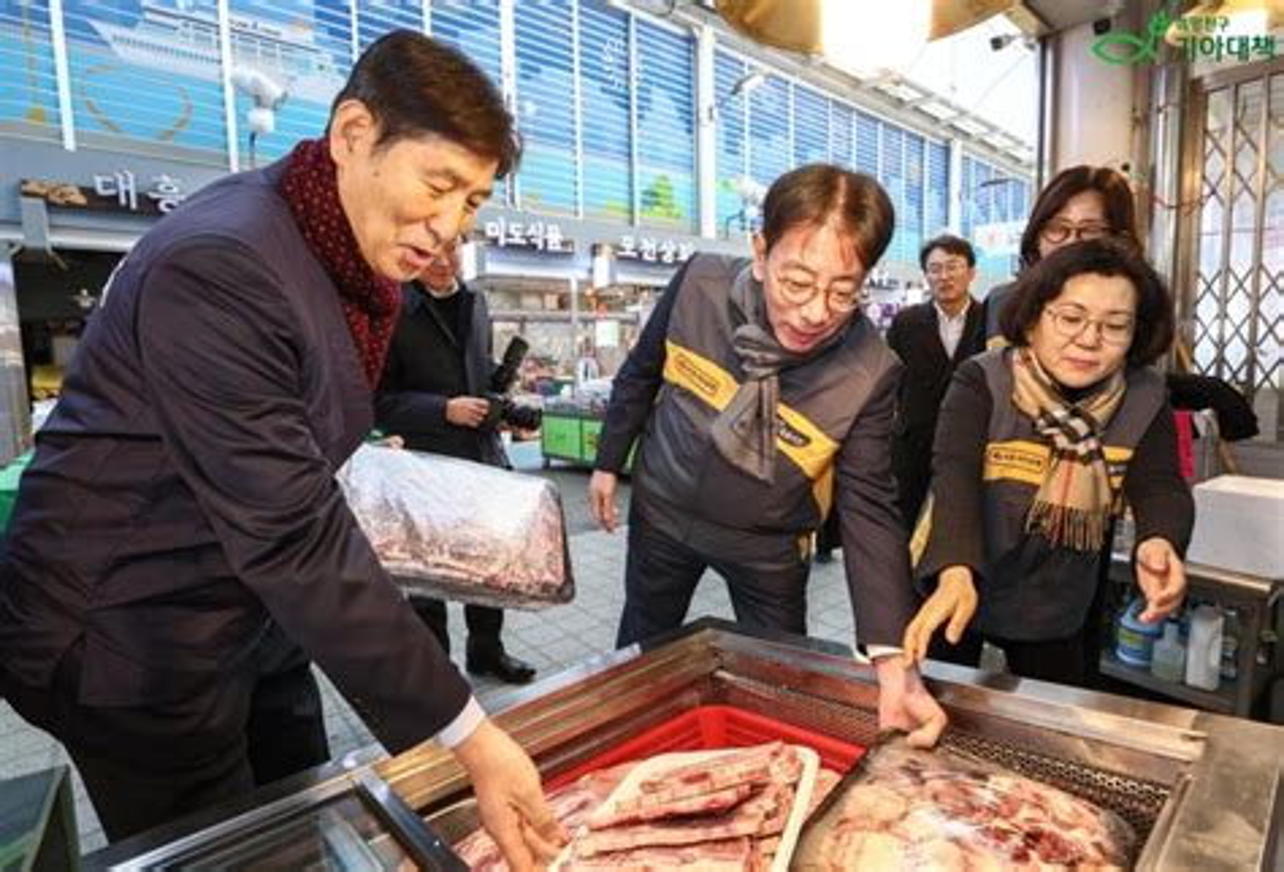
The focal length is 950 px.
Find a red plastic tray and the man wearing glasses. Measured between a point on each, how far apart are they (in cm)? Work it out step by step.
Red plastic tray: at (716, 737), depth ~ 142.2 cm
Man wearing glasses: at (770, 431), depth ~ 172.8 cm
Gap in the image plane ~ 47.7 cm
Depth gap = 172.8 - 142.2 = 30.6 cm
Straight-line distance = sqrt(gap in the image plane**2 + depth gap**2) = sqrt(47.7**2 + 30.6**2) = 56.7 cm
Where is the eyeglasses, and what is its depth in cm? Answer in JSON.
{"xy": [1079, 323], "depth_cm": 165.3}
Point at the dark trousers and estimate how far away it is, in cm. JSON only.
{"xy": [681, 572], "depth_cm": 194.9}
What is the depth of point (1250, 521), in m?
2.265
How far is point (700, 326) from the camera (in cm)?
188.2
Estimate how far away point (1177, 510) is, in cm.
165.6
